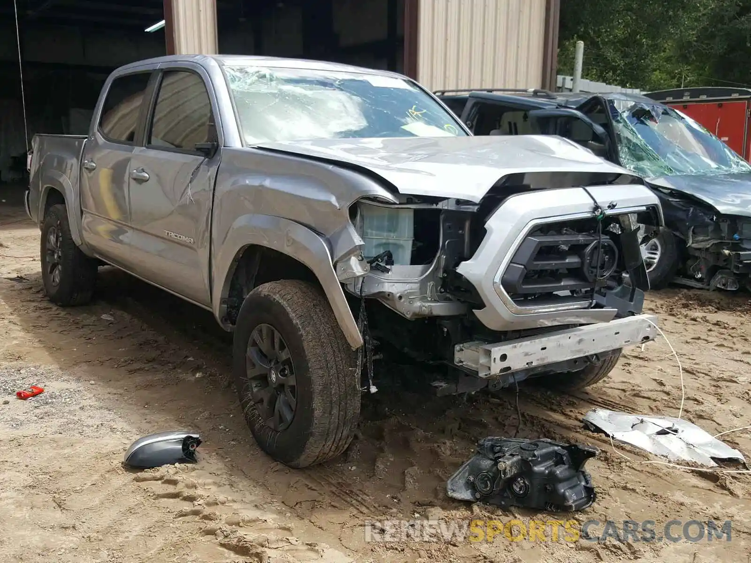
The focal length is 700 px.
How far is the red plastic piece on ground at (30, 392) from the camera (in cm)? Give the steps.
Edge pixels: (16, 397), (43, 387)
Physical size ≈ 17.2 cm
Size in pixels = √((43 - 16)² + (397 - 387)²) = 29 px
Depth = focal length × physical size / size in pixels = 700 × 17.2 / 29 = 415.2 cm
